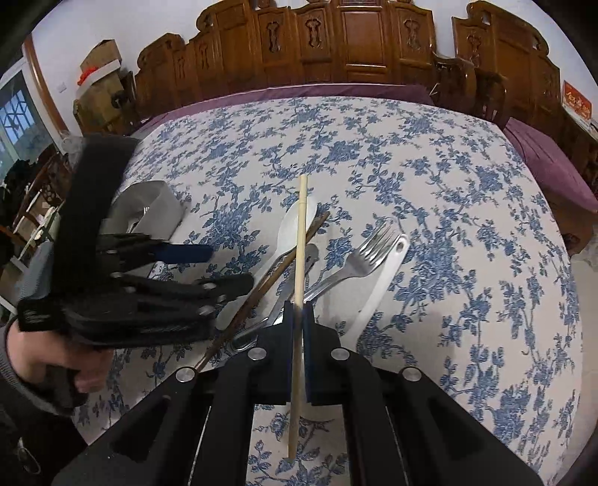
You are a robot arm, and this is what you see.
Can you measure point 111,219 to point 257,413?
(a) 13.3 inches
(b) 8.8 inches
a
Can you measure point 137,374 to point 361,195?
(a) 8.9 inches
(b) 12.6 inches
b
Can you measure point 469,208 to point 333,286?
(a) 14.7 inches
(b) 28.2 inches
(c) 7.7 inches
c
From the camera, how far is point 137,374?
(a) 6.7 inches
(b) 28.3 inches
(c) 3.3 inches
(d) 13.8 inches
a
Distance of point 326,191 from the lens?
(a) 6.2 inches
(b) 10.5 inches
b
